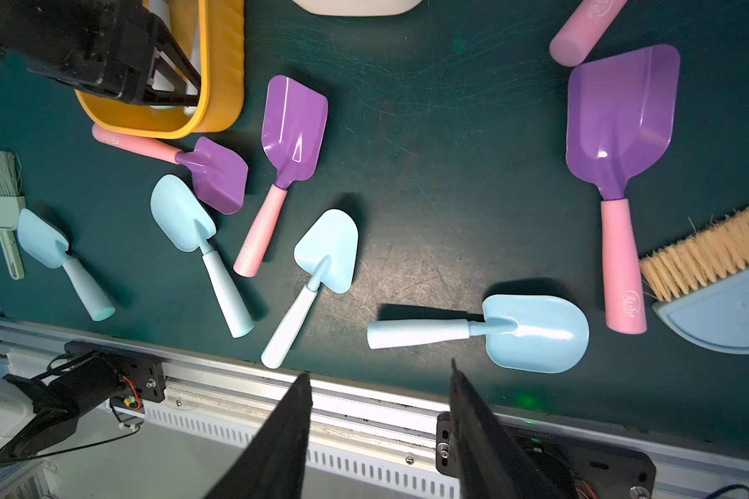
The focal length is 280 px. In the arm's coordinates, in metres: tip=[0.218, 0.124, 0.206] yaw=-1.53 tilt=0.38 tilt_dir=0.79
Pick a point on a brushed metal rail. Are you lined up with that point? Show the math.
Brushed metal rail: pixel (364, 405)
Spot straight below the gripper: (428, 251)
Offset right in the picture ~ -0.069 m
Offset up in the picture ~ -0.184 m
Picture right, in the arm's axes = (cos(yaw), sin(yaw)) = (cos(-1.53), sin(-1.53)) = (0.041, -0.999)
Picture up, in the arm's axes = (-sin(yaw), cos(yaw)) = (0.999, 0.041)
Move = offset right * picture right + offset up * picture up = -0.069 * (0.041, -0.999) + (-0.184) * (0.999, 0.041) = (-0.187, 0.061) m
Target = tip + move = (0.218, 0.124) + (-0.187, 0.061) = (0.031, 0.185) m
Length of the move = sqrt((-0.187)**2 + 0.061**2) = 0.197 m
Lined up (within 0.02 m)? 0.197 >= 0.02, so no
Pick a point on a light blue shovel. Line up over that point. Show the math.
Light blue shovel: pixel (515, 332)
Spot straight below the gripper: (428, 251)
Offset right in the picture ~ 0.086 m
Offset up in the picture ~ -0.068 m
Picture right, in the arm's axes = (cos(yaw), sin(yaw)) = (cos(-1.53), sin(-1.53)) = (0.041, -0.999)
Picture up, in the arm's axes = (-sin(yaw), cos(yaw)) = (0.999, 0.041)
Move = offset right * picture right + offset up * picture up = 0.086 * (0.041, -0.999) + (-0.068) * (0.999, 0.041) = (-0.064, -0.089) m
Target = tip + move = (0.218, 0.124) + (-0.064, -0.089) = (0.154, 0.035) m
Length of the move = sqrt((-0.064)**2 + (-0.089)**2) = 0.110 m
Lined up already (within 0.02 m)? 0.110 >= 0.02, so no
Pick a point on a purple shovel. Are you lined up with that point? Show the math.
Purple shovel: pixel (616, 141)
Spot straight below the gripper: (428, 251)
Offset right in the picture ~ 0.143 m
Offset up in the picture ~ 0.094 m
Picture right, in the arm's axes = (cos(yaw), sin(yaw)) = (cos(-1.53), sin(-1.53)) = (0.041, -0.999)
Picture up, in the arm's axes = (-sin(yaw), cos(yaw)) = (0.999, 0.041)
Move = offset right * picture right + offset up * picture up = 0.143 * (0.041, -0.999) + 0.094 * (0.999, 0.041) = (0.100, -0.139) m
Target = tip + move = (0.218, 0.124) + (0.100, -0.139) = (0.318, -0.015) m
Length of the move = sqrt(0.100**2 + (-0.139)**2) = 0.171 m
Lined up (within 0.02 m)? 0.171 >= 0.02, so no
